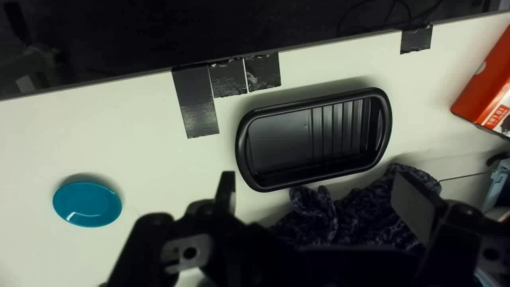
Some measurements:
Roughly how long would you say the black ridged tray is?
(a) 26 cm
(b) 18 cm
a
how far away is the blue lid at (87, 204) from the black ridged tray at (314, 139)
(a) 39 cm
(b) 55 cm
a
